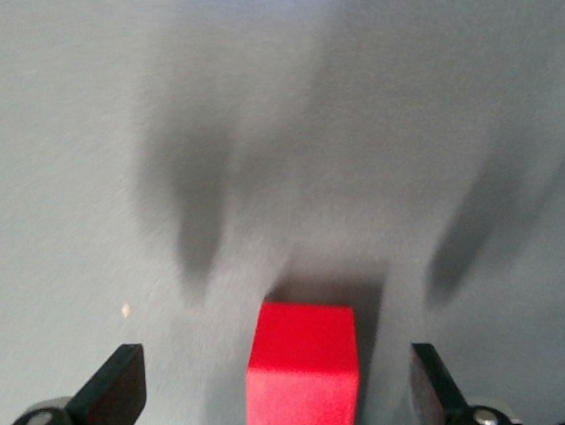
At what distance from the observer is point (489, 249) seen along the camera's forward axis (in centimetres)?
15.8

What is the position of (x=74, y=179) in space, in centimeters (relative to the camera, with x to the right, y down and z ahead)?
(-7.2, -1.1, 15.8)

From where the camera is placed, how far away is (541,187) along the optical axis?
14.7 centimetres

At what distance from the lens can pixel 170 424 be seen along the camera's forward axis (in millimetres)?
207

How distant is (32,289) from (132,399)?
0.068m

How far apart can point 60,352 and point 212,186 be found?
10.3 cm

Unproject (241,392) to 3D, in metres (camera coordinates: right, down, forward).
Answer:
(-0.017, 0.077, 0.195)

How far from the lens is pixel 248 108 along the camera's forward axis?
14.3 centimetres

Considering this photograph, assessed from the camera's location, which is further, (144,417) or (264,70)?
(144,417)

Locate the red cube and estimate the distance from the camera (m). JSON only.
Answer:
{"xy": [303, 376], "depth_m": 0.137}

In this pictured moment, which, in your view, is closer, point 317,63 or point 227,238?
point 317,63

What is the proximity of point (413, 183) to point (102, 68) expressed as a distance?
4.18 inches

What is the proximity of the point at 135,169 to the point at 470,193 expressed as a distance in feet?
0.373

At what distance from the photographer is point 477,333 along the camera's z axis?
0.174 metres

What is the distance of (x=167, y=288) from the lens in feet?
0.574

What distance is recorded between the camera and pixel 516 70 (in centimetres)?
13.2

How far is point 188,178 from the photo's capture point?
15.5 cm
